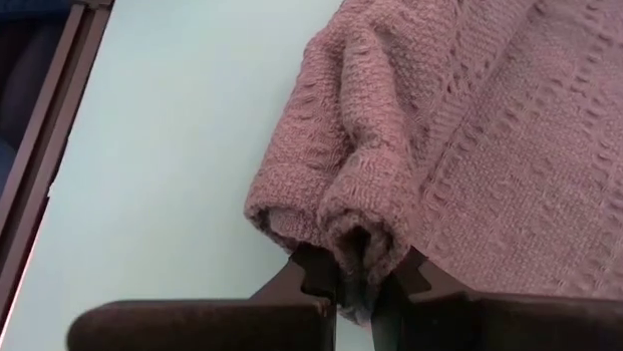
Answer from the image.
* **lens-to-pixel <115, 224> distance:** 162mm
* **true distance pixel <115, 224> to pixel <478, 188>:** 176mm
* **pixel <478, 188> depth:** 149mm
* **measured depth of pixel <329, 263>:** 74mm
